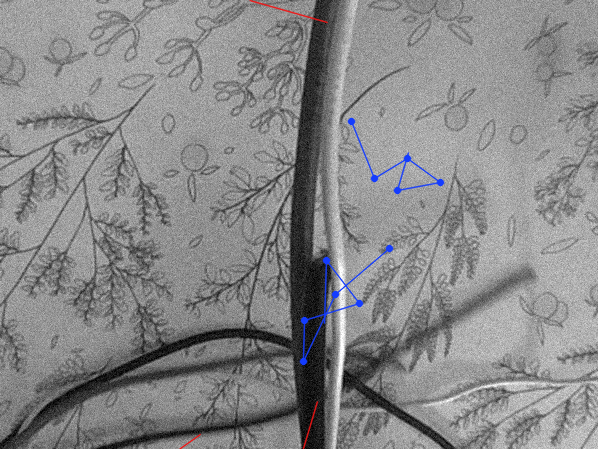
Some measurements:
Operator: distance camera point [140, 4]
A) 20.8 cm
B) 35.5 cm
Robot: A) 20.8 cm
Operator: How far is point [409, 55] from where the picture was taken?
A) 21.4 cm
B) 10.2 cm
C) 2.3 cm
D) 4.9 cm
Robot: A) 21.4 cm
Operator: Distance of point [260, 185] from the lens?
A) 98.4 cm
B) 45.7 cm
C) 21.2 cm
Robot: C) 21.2 cm
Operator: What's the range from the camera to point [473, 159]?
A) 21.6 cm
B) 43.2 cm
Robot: A) 21.6 cm
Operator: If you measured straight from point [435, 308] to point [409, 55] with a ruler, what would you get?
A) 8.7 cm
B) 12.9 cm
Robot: A) 8.7 cm
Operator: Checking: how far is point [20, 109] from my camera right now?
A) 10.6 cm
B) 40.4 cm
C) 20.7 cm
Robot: C) 20.7 cm
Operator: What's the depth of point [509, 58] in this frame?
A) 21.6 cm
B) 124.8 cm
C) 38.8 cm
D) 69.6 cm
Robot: A) 21.6 cm
